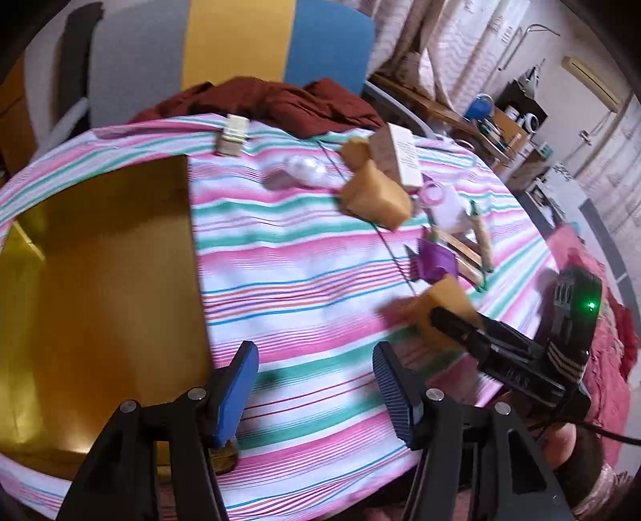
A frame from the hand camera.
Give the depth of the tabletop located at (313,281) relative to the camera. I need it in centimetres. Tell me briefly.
Estimated at 23.3 centimeters.
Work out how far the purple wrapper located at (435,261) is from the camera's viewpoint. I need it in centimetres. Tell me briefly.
25.6 centimeters.
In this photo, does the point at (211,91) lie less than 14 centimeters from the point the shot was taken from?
no
